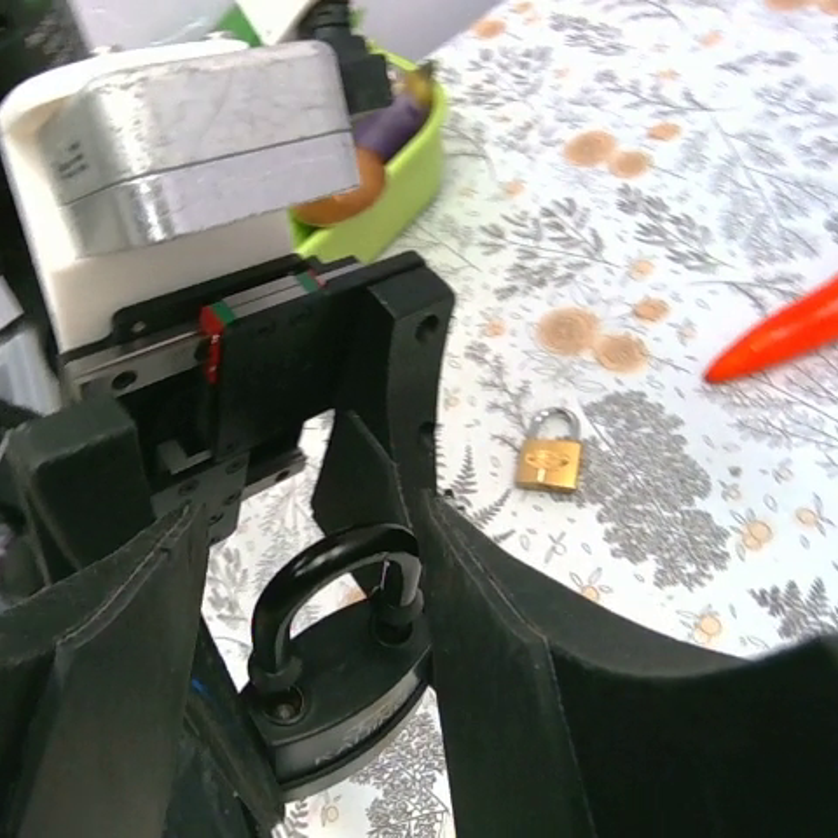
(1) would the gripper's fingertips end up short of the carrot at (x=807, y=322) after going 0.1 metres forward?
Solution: yes
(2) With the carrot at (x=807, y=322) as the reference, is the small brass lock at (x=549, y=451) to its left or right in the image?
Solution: left
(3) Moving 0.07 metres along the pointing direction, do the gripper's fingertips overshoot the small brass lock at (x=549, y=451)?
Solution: no
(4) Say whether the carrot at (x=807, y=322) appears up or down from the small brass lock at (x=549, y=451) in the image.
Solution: up
